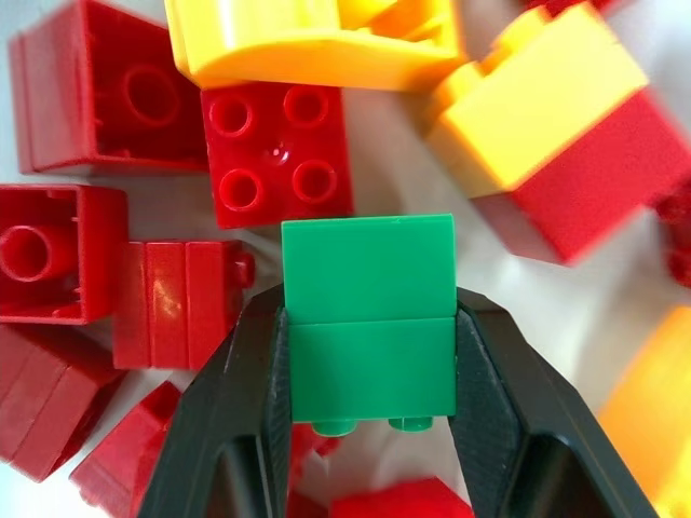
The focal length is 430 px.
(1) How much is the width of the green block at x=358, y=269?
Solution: 1.9cm
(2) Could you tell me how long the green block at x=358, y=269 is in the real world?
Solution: 3.2cm
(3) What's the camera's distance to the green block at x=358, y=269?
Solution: 8.0cm
